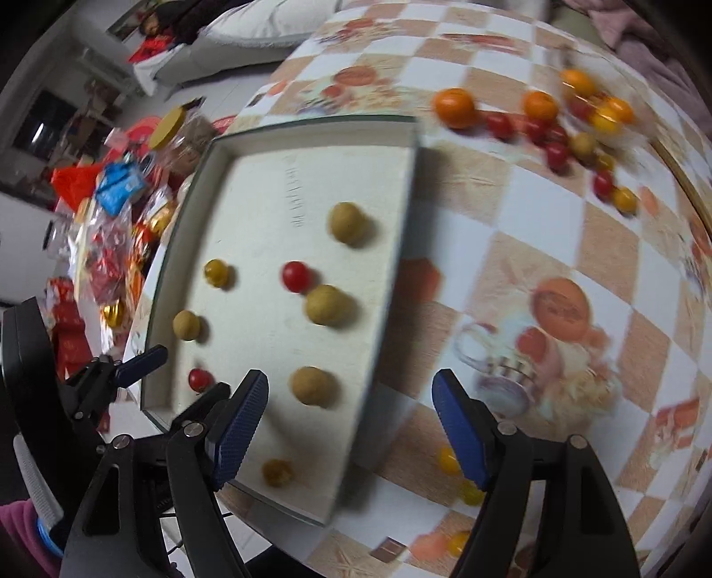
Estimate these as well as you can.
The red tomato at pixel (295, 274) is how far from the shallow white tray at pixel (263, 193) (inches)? The estimated distance from the red tomato at pixel (295, 274) to the shallow white tray at pixel (263, 193) is 3.9 inches.
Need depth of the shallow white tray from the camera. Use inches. Seen from the camera, the shallow white tray lies at a depth of 8.8 inches.
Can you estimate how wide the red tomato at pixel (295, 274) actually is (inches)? The red tomato at pixel (295, 274) is roughly 0.8 inches across.
